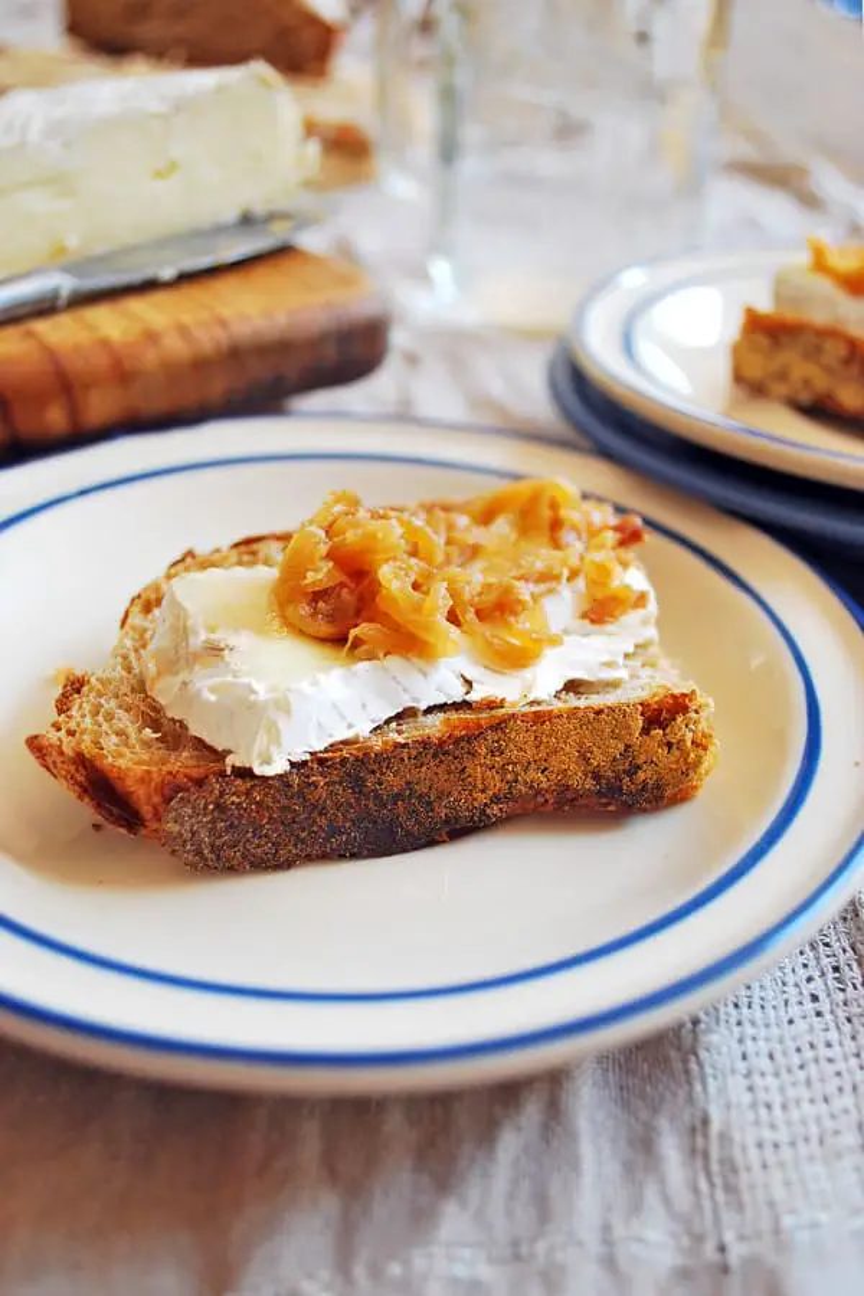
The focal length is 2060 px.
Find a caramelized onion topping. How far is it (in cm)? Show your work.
Position in the image: (457, 572)
Endpoints: (275, 589), (632, 555)
Size in pixels = √((632 − 275)² + (589 − 555)²) = 359 px
Physical size ≈ 6.7 cm
Depth = focal length × physical size / size in pixels = 2060 × 6.7 / 359 = 38.4 cm
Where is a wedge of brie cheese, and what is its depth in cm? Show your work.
Position in the image: (334, 687)
Endpoints: (144, 674), (654, 640)
Size in pixels = √((654 − 144)² + (674 − 640)²) = 511 px
Physical size ≈ 9.2 cm
Depth = focal length × physical size / size in pixels = 2060 × 9.2 / 511 = 37.1 cm
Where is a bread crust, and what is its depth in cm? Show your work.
Position in the image: (379, 766)
Endpoints: (45, 766), (713, 755)
Size in pixels = √((713 − 45)² + (766 − 755)²) = 668 px
Physical size ≈ 12.1 cm
Depth = focal length × physical size / size in pixels = 2060 × 12.1 / 668 = 37.3 cm
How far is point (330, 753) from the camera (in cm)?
36.5
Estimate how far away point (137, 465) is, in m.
0.466
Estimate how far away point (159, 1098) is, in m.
0.329
